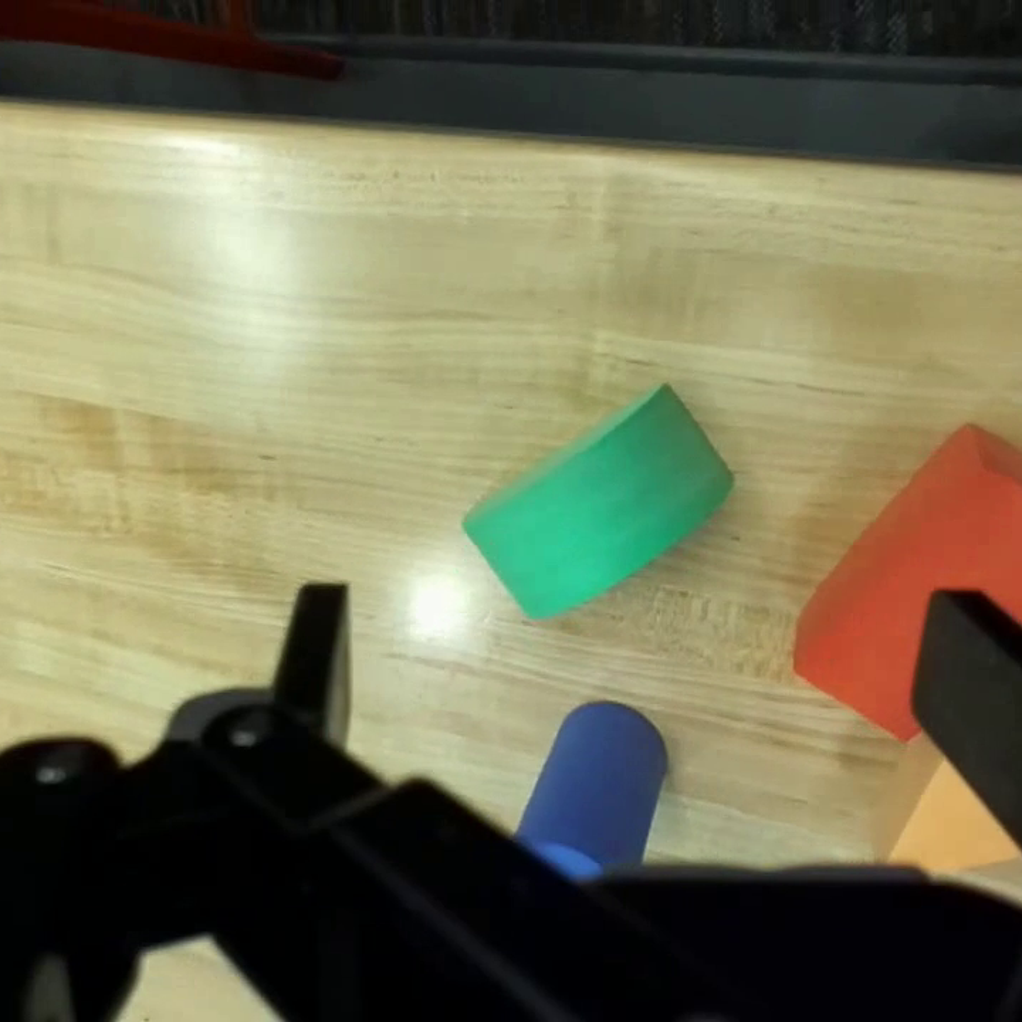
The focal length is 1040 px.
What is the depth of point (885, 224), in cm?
27.4
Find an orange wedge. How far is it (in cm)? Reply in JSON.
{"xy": [955, 823], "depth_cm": 28.5}
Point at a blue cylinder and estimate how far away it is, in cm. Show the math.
Pixel: (599, 782)
Edges: (542, 767), (654, 812)
Size in the image = √((654 - 542)² + (812 - 767)²) = 121 px
Real size ≈ 3.7 cm
Depth = focal length · real size / size in the image = 1040 · 3.7 / 121 = 31.8 cm
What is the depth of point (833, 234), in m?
0.279
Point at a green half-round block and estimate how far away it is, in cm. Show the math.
Pixel: (599, 506)
Edges: (498, 577), (709, 438)
Size in the image = √((709 - 498)² + (577 - 438)²) = 253 px
Real size ≈ 7.5 cm
Depth = focal length · real size / size in the image = 1040 · 7.5 / 253 = 30.8 cm
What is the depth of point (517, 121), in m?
1.301
